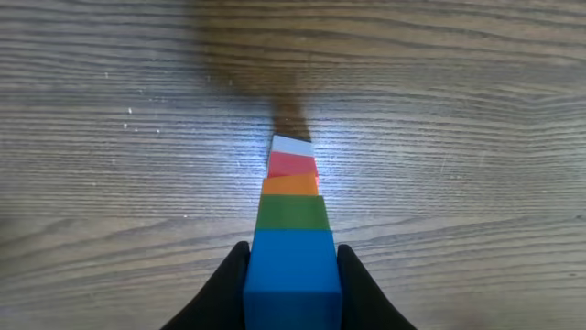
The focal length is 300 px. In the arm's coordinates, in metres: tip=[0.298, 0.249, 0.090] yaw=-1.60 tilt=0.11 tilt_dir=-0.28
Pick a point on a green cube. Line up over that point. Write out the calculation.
Green cube: pixel (292, 213)
Going straight down, the gripper lands at: (292, 260)
Offset right in the image ≈ 0.000 m
Offset up in the image ≈ 0.010 m
Image right, in the arm's axes = (cos(yaw), sin(yaw)) = (cos(-1.60), sin(-1.60)) = (-0.029, -1.000)
Image up, in the arm's axes = (-sin(yaw), cos(yaw)) = (1.000, -0.029)
Move = offset right · image right + offset up · image up = 0.000 · (-0.029, -1.000) + 0.010 · (1.000, -0.029) = (0.010, 0.000) m
Goal = tip + move = (0.298, 0.249) + (0.010, 0.000) = (0.308, 0.249) m
Length of the move = √(0.010² + 0.000²) = 0.010 m
Lined up already (within 0.02 m)? 0.010 < 0.02, so yes
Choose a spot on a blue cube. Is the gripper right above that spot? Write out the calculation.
Blue cube: pixel (292, 261)
Going straight down, the gripper lands at: (292, 260)
Offset right in the image ≈ 0.000 m
Offset up in the image ≈ 0.010 m
Image right, in the arm's axes = (cos(yaw), sin(yaw)) = (cos(-1.60), sin(-1.60)) = (-0.029, -1.000)
Image up, in the arm's axes = (-sin(yaw), cos(yaw)) = (1.000, -0.029)
Move = offset right · image right + offset up · image up = 0.000 · (-0.029, -1.000) + 0.010 · (1.000, -0.029) = (0.010, 0.000) m
Goal = tip + move = (0.298, 0.249) + (0.010, 0.000) = (0.308, 0.249) m
Length of the move = √(0.010² + 0.000²) = 0.010 m
Lined up (within 0.02 m)? 0.010 < 0.02, so yes
